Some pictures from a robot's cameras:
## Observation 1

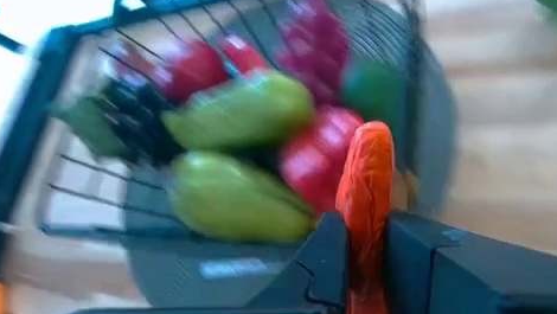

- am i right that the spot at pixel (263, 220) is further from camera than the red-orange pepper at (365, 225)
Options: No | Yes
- Yes
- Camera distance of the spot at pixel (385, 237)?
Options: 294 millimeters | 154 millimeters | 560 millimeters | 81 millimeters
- 81 millimeters
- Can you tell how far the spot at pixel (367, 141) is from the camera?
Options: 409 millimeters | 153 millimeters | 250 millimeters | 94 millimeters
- 94 millimeters
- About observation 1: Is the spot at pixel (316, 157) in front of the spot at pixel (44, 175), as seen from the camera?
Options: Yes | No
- Yes
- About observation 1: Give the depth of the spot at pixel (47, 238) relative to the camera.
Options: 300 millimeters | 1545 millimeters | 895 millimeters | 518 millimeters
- 518 millimeters
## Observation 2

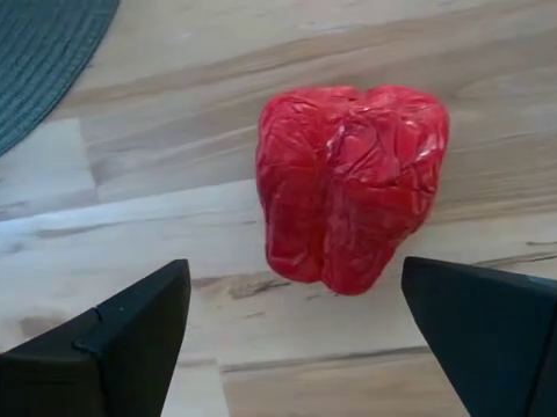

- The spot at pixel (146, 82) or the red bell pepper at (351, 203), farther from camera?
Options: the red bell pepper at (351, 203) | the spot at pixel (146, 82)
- the spot at pixel (146, 82)
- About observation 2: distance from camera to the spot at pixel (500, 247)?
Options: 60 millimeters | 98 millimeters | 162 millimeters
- 162 millimeters
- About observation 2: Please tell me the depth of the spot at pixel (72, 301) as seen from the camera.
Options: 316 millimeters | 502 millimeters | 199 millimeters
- 199 millimeters
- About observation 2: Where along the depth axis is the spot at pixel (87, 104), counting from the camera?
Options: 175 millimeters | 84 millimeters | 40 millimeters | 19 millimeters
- 175 millimeters
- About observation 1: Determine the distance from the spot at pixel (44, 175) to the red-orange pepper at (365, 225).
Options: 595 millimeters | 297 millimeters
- 595 millimeters
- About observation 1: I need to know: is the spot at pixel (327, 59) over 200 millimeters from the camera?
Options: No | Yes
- Yes
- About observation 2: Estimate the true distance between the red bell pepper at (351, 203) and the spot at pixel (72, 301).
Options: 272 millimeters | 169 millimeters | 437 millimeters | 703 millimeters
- 169 millimeters
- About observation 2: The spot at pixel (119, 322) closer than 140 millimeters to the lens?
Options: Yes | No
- Yes
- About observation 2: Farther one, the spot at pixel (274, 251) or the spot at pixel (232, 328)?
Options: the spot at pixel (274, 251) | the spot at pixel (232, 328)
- the spot at pixel (232, 328)
